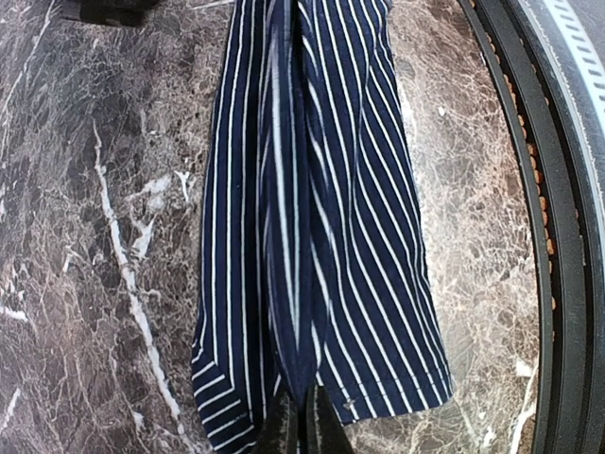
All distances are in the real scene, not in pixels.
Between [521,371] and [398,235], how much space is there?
103mm

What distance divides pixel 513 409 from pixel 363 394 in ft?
0.293

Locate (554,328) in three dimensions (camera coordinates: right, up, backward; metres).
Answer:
(0.143, -0.055, -0.133)

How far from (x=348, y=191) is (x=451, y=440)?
138mm

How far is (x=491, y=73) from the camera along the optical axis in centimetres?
15.6

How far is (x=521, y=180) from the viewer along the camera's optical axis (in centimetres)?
14.6

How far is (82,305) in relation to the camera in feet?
0.489

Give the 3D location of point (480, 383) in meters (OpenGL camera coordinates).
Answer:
(0.094, -0.078, -0.132)

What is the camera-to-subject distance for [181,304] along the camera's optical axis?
14.7cm

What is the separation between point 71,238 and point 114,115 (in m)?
0.076

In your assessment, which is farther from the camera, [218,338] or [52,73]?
[52,73]

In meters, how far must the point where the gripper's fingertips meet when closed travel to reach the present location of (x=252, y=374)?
0.052

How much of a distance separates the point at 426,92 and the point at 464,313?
117mm

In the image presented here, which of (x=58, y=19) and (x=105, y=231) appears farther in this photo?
(x=58, y=19)

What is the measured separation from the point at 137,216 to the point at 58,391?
122 millimetres

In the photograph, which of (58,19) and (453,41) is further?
(58,19)

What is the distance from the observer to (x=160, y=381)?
5.57 inches

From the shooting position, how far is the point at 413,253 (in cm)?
14.2

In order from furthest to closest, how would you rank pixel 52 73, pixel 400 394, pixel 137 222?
pixel 52 73
pixel 137 222
pixel 400 394

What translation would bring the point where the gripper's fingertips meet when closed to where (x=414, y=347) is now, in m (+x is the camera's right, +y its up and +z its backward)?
(0.053, -0.001, -0.043)

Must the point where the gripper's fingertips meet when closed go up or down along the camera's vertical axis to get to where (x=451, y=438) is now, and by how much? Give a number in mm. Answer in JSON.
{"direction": "down", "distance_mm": 54}

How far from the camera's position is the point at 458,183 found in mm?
147

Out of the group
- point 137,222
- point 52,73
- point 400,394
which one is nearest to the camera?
point 400,394

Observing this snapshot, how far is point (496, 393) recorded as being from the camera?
13.1cm

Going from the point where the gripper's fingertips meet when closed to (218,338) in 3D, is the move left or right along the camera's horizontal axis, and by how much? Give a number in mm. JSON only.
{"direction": "left", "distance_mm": 37}

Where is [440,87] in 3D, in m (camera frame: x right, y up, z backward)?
(0.081, 0.078, -0.156)

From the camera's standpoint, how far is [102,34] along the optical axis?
177 millimetres
